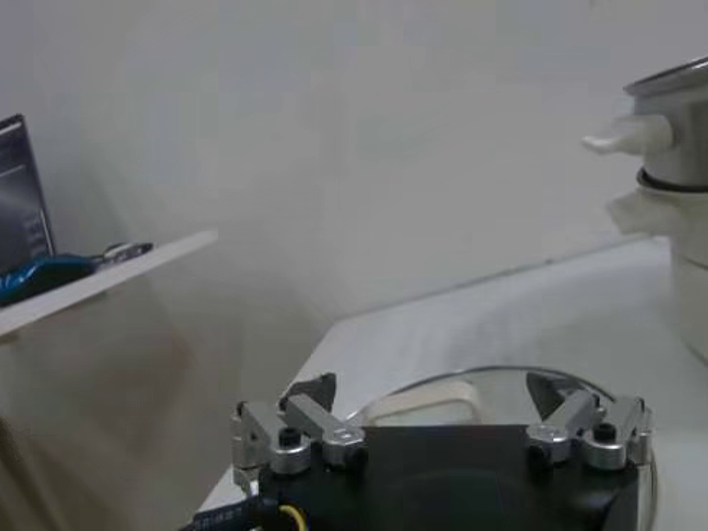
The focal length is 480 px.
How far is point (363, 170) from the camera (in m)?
0.720
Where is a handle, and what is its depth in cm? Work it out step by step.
Pixel: (636, 134)
Edges: (587, 135), (672, 135)
Span in pixels = 672 - 587 = 85 px
Actual span ≈ 6.1 cm
Distance from the camera = focal length · actual span / span in pixels = 480 · 6.1 / 85 = 34.4 cm
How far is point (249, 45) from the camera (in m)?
0.693
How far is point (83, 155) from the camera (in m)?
0.788
